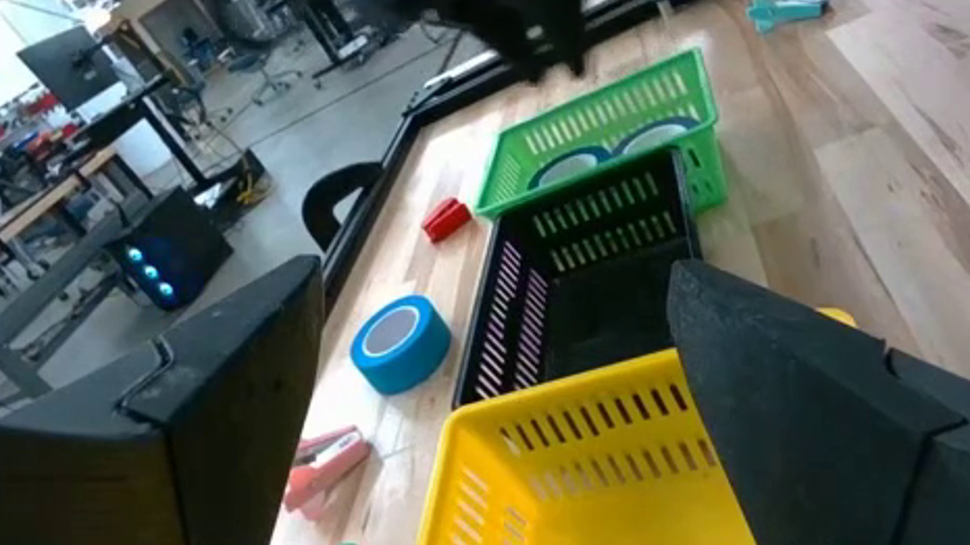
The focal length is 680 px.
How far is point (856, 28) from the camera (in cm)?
47.2
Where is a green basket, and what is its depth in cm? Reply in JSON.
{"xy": [656, 94], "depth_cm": 45.9}
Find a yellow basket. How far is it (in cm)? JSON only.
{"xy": [577, 469], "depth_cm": 27.1}
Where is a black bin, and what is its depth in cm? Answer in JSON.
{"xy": [588, 248], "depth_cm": 40.1}
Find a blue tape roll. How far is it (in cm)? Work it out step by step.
Location: (402, 342)
Opposite edges: (364, 376), (438, 315)
Apparent size = sqrt((438 - 364)**2 + (376 - 315)**2) = 96 px
Physical size ~ 5.8 cm
Depth = focal length * physical size / apparent size = 680 * 5.8 / 96 = 41.1 cm
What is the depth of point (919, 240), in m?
0.294
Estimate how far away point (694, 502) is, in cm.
24.9
